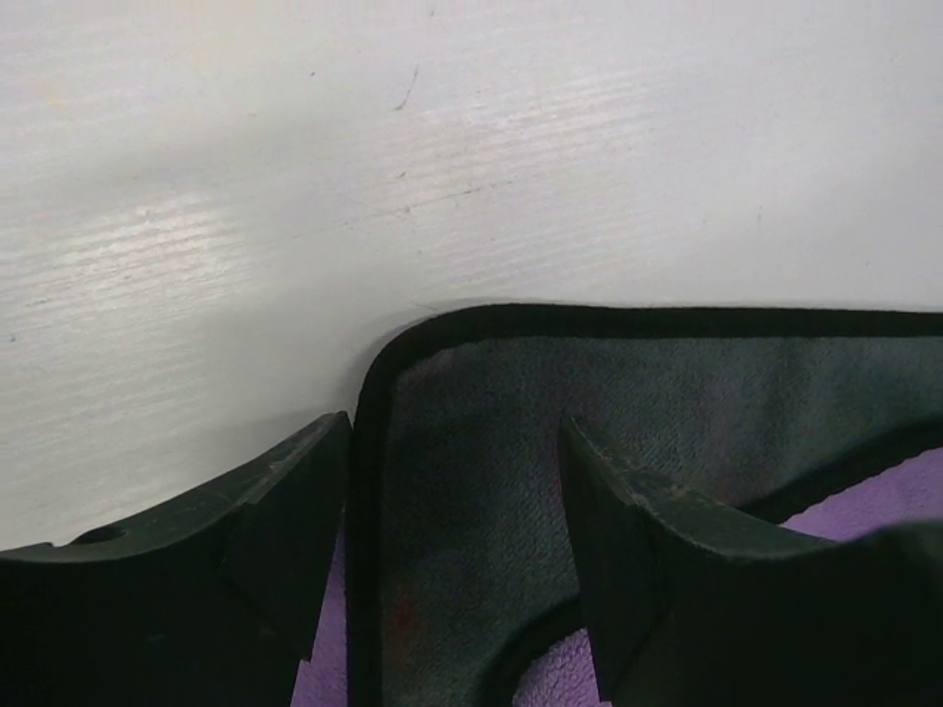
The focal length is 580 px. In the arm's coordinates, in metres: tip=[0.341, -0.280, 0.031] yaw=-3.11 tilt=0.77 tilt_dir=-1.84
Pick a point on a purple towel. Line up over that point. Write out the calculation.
Purple towel: at (905, 492)
Going straight down, the gripper lands at: (440, 411)
Error right in the picture: about 0.175 m
Error up in the picture: about -0.044 m
Picture right, in the arm's axes = (cos(yaw), sin(yaw)) = (cos(-3.11), sin(-3.11)) = (-1.000, -0.032)
Picture up, in the arm's axes = (-sin(yaw), cos(yaw)) = (0.032, -1.000)
Move = error right * picture right + error up * picture up = 0.175 * (-1.000, -0.032) + (-0.044) * (0.032, -1.000) = (-0.176, 0.038) m
Target = tip + move = (0.341, -0.280) + (-0.176, 0.038) = (0.165, -0.242) m
Length of the move = sqrt((-0.176)^2 + 0.038^2) = 0.180 m
Lined up already (within 0.02 m)? 0.180 >= 0.02, so no
